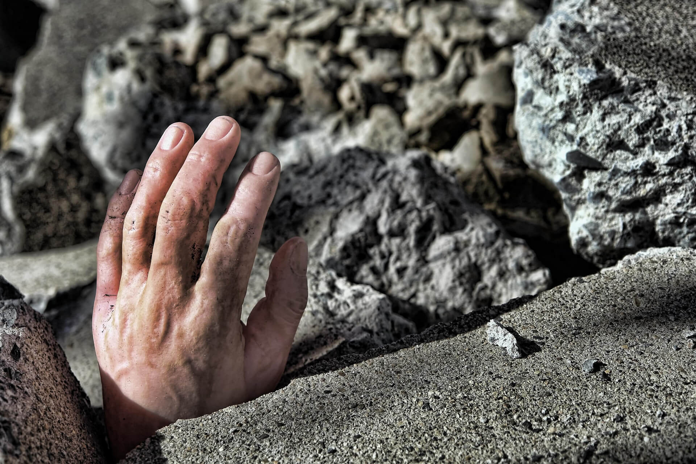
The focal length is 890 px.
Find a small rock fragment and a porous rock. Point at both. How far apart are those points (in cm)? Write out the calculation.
Small rock fragment: at (248, 81), depth ~ 94.5 cm
Porous rock: at (401, 232), depth ~ 63.9 cm
Offset across the image ~ 21.7 cm
Depth offset = 94.5 - 63.9 = 30.6 cm
Distance = sqrt(offset across the image**2 + depth offset**2) = sqrt(21.7**2 + 30.6**2) = 37.5 cm
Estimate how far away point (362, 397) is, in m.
0.494
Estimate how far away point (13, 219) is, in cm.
85.9
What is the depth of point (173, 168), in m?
0.500
